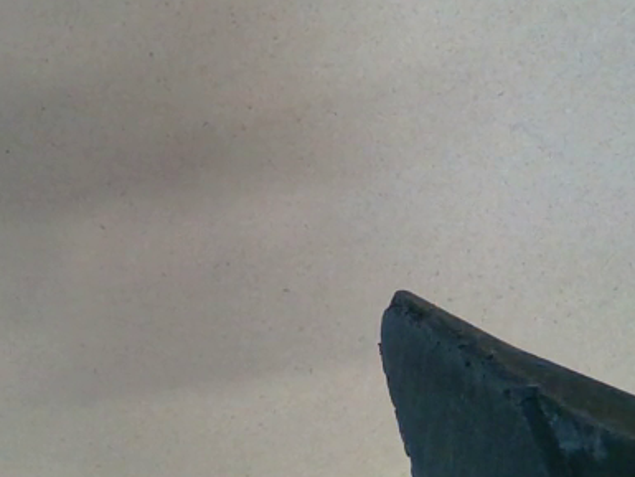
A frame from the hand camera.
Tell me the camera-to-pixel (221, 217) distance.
22.8 cm
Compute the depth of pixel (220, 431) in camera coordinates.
26.0 cm
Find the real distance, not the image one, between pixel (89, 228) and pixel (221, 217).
4.5 cm
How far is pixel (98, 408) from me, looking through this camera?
25.4 cm
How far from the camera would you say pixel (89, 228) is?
22.8 cm
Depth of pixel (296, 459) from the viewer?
26.5 cm
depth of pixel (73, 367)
24.7 cm
